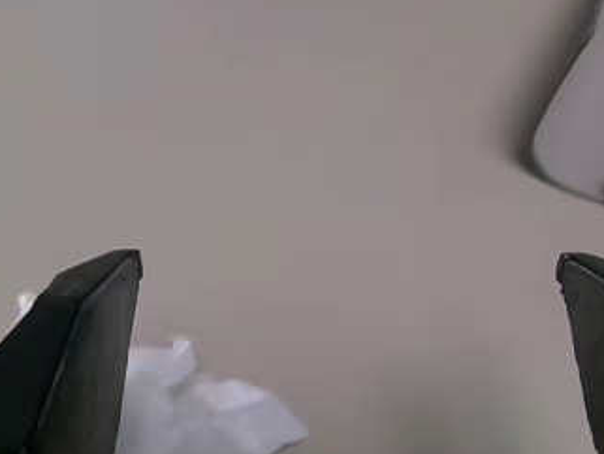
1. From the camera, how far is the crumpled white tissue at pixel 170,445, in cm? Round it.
about 18 centimeters
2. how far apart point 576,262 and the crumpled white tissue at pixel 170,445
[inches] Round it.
about 4 inches
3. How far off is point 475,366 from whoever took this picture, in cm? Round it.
about 19 centimeters
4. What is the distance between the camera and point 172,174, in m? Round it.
about 0.23 meters
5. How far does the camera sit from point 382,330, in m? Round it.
about 0.20 meters
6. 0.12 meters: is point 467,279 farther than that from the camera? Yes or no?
yes
